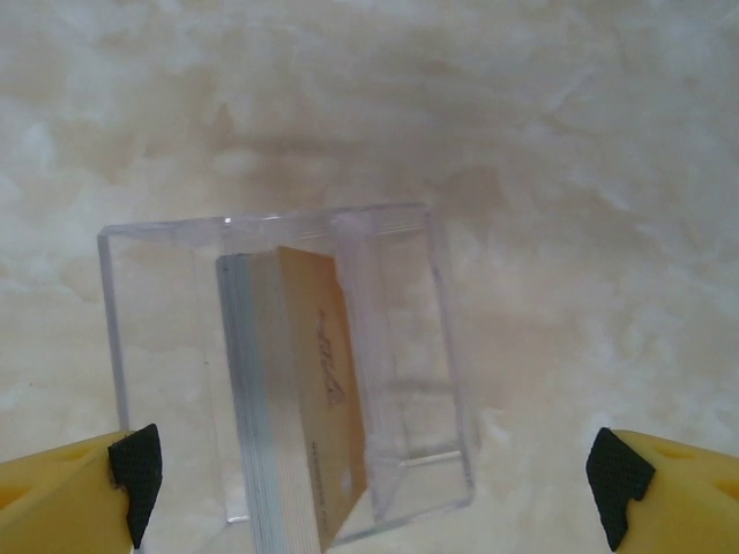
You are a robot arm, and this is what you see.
Q: What's the distance to the credit cards at (306, 381) from the camera position?
A: 12.9 centimeters
Q: Need depth of the surface at (441, 446) from the camera.
A: 19.6 centimeters
Q: Of the two, the surface at (7, 345) and the surface at (651, 465), which one is farther back?
A: the surface at (7, 345)
